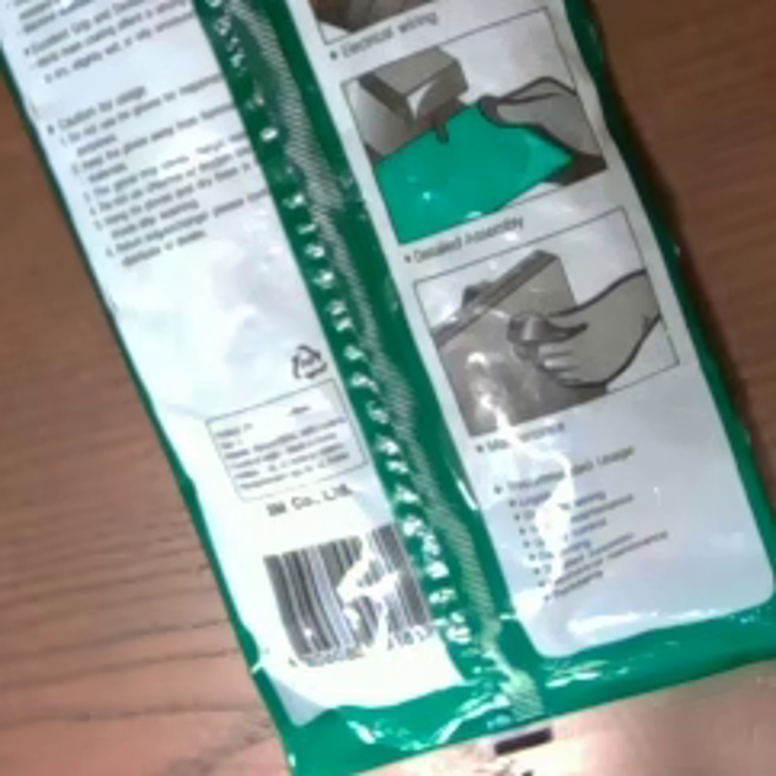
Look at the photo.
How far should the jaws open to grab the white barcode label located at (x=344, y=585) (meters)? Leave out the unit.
0.04

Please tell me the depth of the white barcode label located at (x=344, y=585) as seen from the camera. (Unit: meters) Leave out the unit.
0.25

